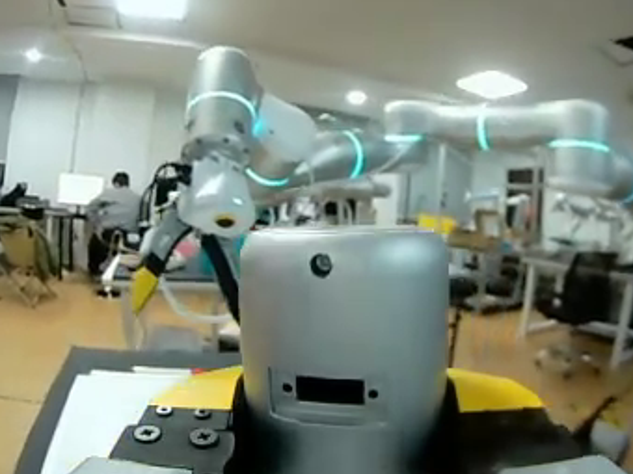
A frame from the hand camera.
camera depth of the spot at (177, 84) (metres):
4.556
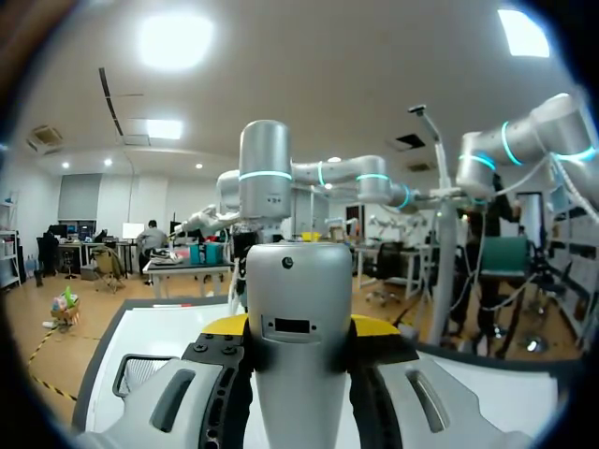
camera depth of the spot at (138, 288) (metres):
2.475
